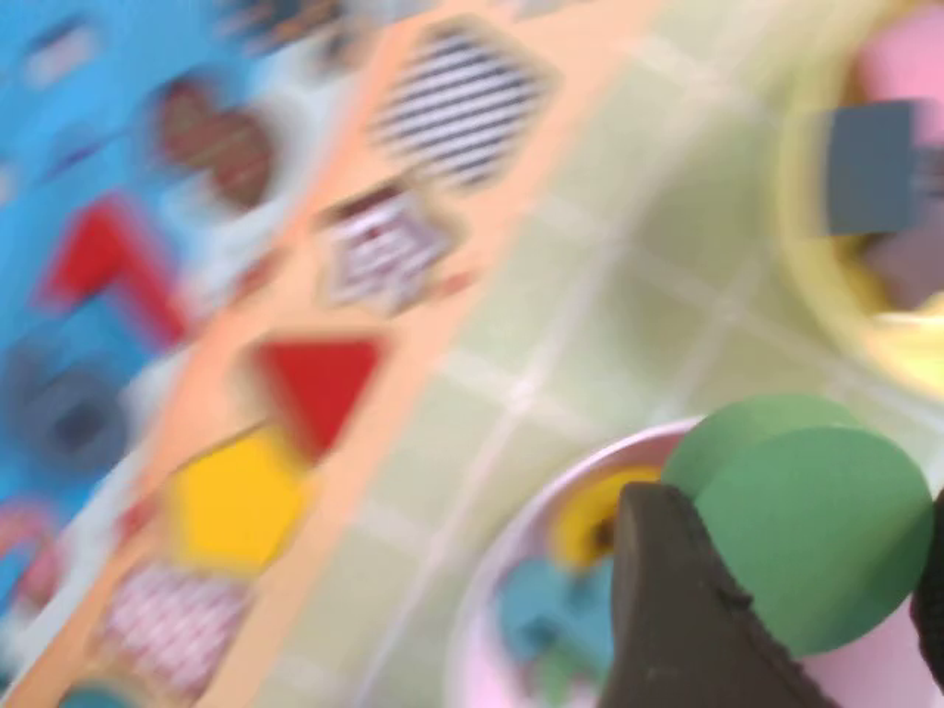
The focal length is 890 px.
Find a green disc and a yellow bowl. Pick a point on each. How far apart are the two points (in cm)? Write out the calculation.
Green disc: pixel (814, 508), depth ≈ 10.9 cm
Yellow bowl: pixel (903, 345), depth ≈ 23.2 cm
Difference in the image plane ≈ 7.2 cm
Depth difference = 23.2 − 10.9 = 12.3 cm
Total distance = √(difference in the image plane² + depth difference²) = √(7.2² + 12.3²) = 14.3 cm
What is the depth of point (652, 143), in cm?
24.2
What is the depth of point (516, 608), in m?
0.239
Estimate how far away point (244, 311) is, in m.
0.242
